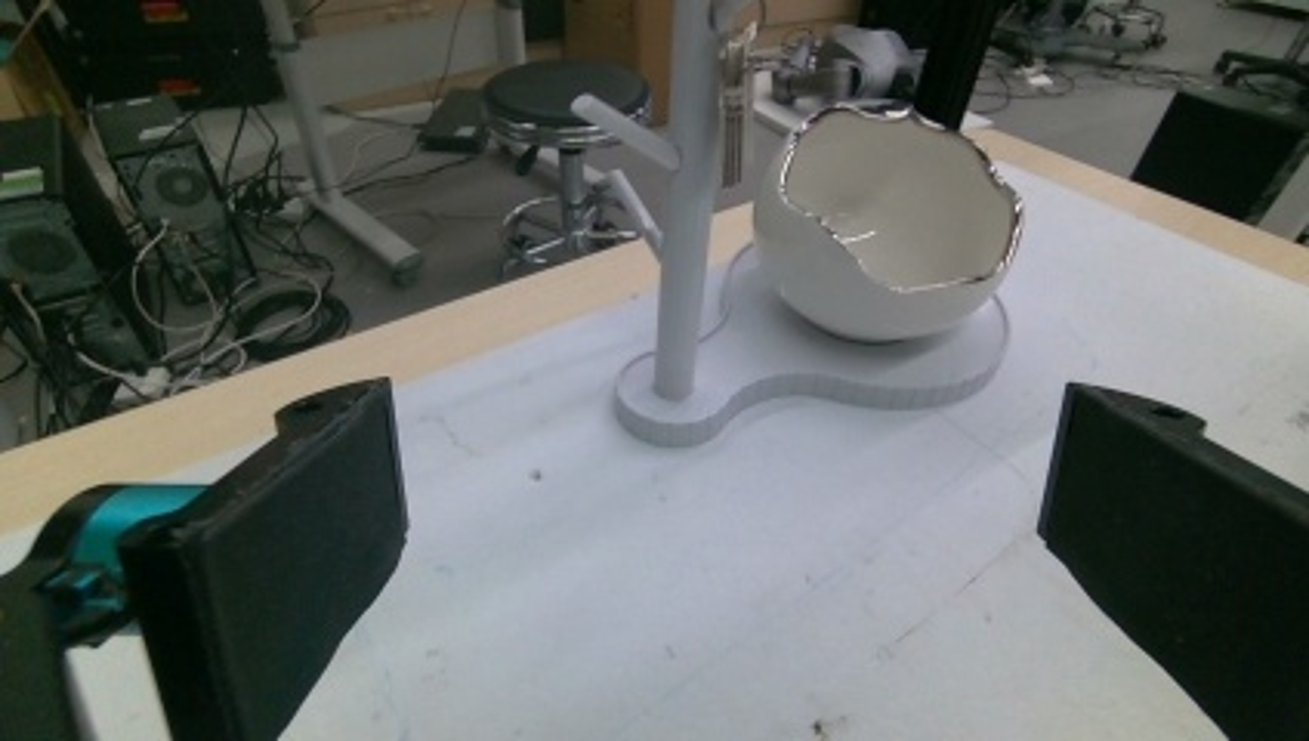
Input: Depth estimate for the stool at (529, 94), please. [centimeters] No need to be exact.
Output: 121 cm
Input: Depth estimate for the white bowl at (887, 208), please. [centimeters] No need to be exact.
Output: 39 cm
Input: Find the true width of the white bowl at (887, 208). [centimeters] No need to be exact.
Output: 12 cm
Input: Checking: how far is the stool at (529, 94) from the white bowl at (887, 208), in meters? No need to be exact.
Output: 0.98 m
